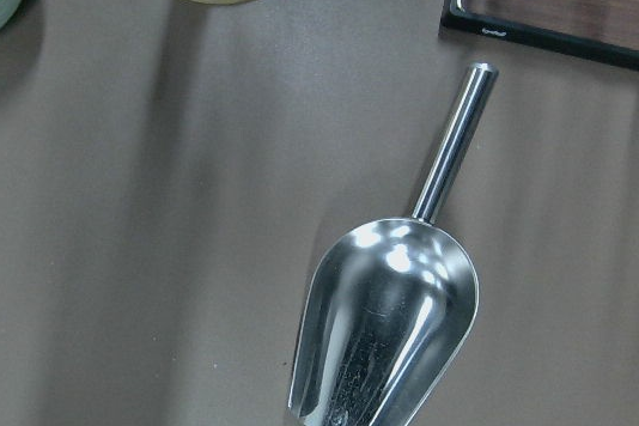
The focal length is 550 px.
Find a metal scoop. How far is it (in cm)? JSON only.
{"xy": [390, 310], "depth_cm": 33.9}
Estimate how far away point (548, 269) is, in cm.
36.5
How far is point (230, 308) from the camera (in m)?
0.364
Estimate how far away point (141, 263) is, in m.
0.363
